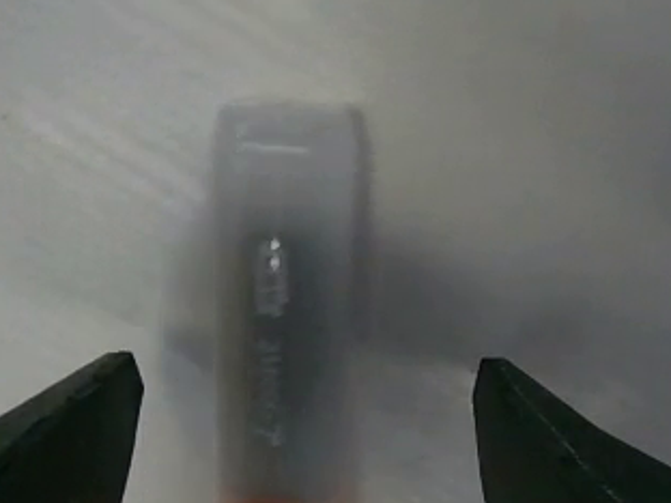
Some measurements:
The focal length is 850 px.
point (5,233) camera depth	6.1 in
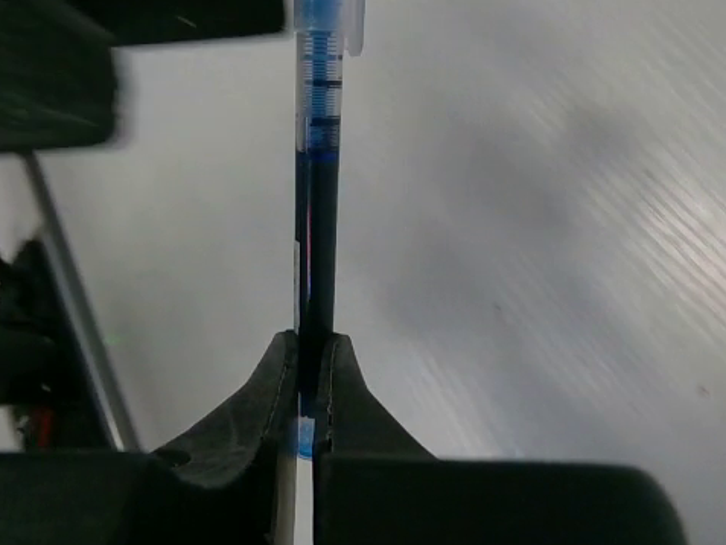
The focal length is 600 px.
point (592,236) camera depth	9.1 in
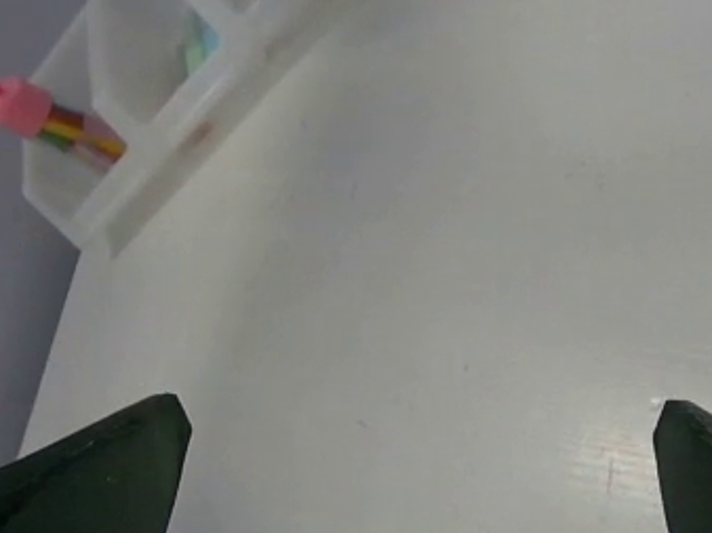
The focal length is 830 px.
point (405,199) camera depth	19.5 in
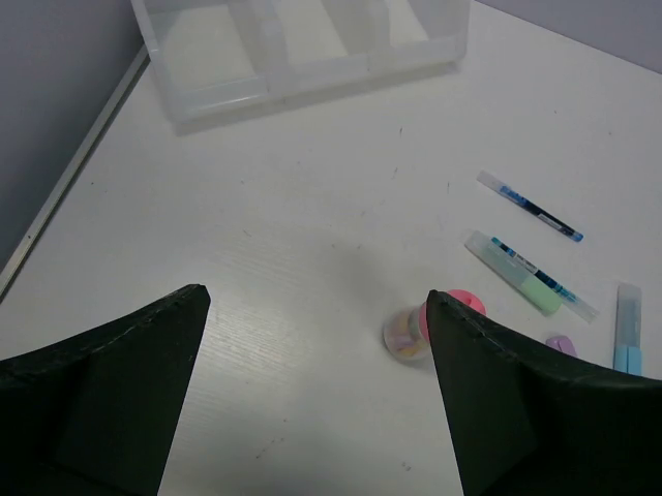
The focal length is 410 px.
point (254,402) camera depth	14.3 in
